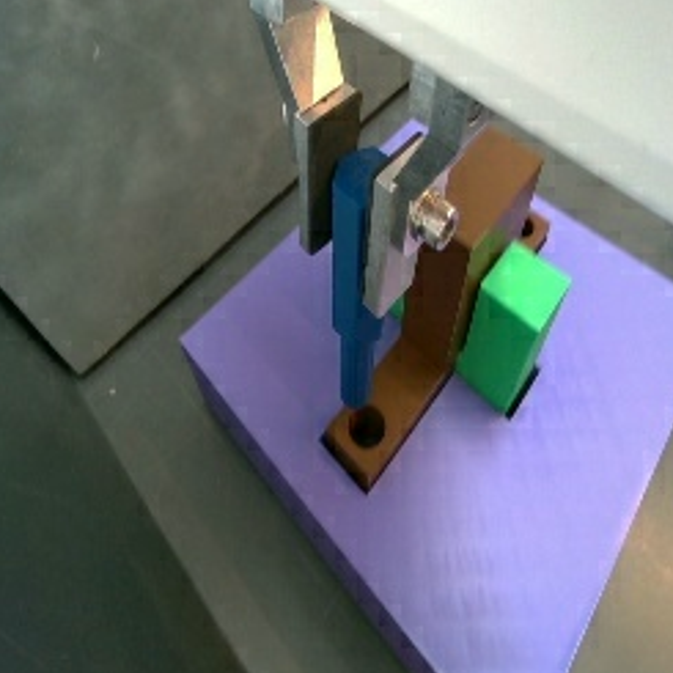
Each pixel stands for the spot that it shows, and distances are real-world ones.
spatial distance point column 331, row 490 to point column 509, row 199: 13.1 centimetres
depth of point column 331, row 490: 21.3 centimetres
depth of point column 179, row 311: 34.0 centimetres
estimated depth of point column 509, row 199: 18.9 centimetres
